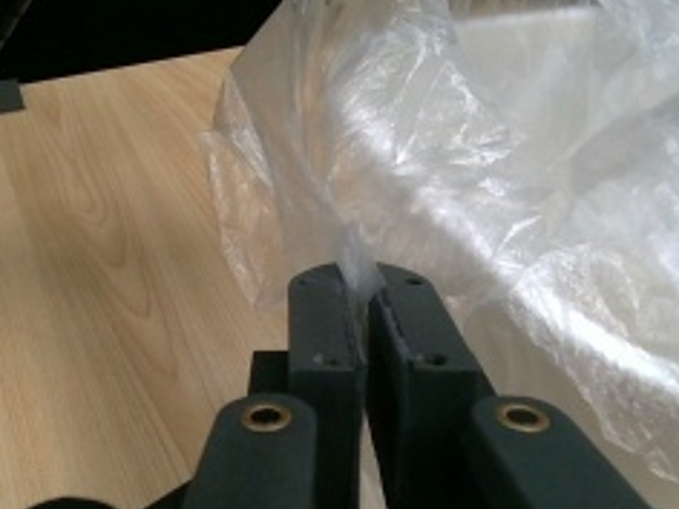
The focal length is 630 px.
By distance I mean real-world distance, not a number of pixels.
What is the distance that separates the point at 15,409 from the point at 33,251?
0.100 metres

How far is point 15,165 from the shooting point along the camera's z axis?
370 mm

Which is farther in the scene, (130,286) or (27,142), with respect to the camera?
(27,142)

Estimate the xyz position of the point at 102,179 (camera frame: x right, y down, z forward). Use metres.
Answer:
(-0.142, -0.045, 0.367)

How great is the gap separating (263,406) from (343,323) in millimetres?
21

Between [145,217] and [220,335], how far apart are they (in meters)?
0.099

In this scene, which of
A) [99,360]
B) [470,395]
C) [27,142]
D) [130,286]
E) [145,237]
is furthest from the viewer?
[27,142]

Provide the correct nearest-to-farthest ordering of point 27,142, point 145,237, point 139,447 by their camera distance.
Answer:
point 139,447, point 145,237, point 27,142

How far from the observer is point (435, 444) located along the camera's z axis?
7.7 cm

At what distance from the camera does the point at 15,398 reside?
0.813 ft

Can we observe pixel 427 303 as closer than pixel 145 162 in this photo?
Yes

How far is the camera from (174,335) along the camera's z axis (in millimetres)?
282

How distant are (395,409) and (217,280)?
24.2cm

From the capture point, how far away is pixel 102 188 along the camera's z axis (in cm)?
36.1

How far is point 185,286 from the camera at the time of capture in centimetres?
30.6

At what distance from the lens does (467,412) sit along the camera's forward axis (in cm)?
7.6

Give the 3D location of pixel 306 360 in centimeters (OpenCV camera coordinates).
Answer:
(-0.4, 1.4, 7.9)

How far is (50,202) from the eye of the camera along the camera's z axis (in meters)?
0.346

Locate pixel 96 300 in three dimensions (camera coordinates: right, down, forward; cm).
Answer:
(-11.8, 2.2, 29.4)

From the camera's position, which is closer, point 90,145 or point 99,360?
point 99,360

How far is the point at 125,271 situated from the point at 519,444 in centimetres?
27.6

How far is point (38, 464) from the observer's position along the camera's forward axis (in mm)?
226

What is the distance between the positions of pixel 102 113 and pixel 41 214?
114 millimetres
